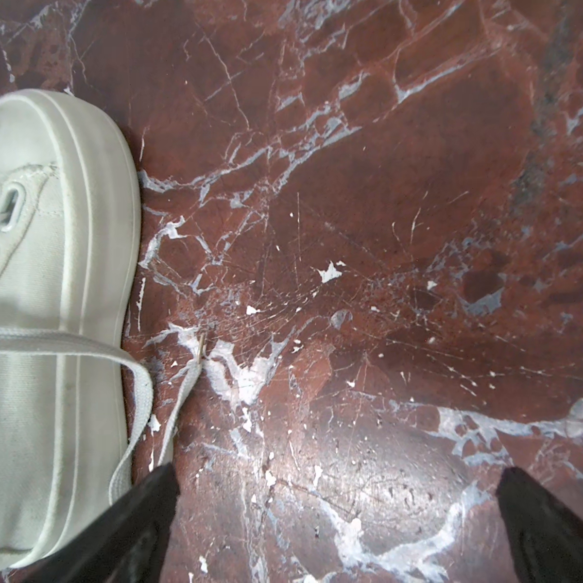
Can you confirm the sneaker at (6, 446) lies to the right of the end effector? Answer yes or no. No.
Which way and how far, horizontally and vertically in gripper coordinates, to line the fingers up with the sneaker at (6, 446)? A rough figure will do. Left by 0.15 m and down by 0.04 m.
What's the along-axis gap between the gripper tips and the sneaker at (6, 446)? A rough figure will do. 0.05 m.
